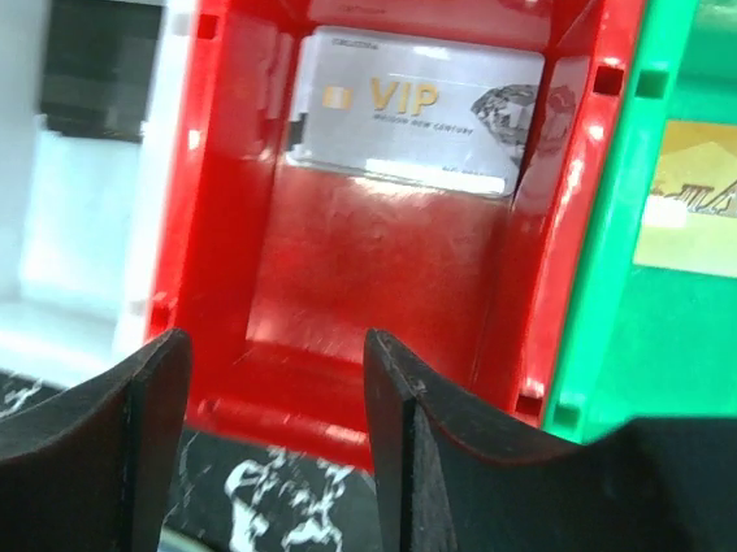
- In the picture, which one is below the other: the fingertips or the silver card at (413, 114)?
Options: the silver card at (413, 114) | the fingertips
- the fingertips
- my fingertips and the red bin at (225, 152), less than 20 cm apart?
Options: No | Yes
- Yes
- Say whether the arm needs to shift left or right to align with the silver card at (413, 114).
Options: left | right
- right
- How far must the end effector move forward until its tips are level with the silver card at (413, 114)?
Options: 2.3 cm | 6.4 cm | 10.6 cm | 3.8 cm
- 10.6 cm
